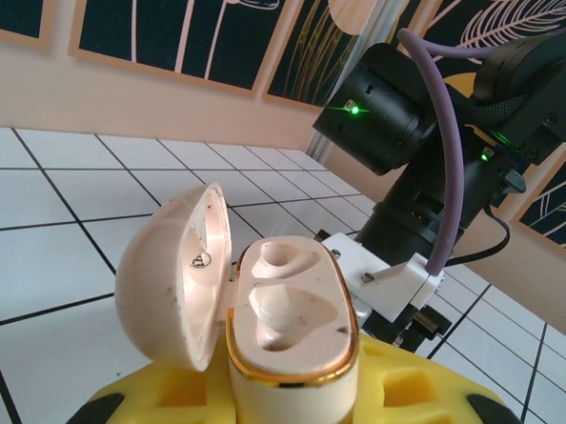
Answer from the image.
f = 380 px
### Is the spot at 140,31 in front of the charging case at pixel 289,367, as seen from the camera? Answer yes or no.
No.

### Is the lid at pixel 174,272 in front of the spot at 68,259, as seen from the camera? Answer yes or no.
Yes.

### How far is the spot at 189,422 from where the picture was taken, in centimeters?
Roughly 5.7 cm.

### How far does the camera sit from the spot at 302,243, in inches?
Roughly 3.7 in.

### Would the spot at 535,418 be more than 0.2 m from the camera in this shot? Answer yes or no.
Yes.

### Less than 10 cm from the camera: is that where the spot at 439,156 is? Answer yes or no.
No.

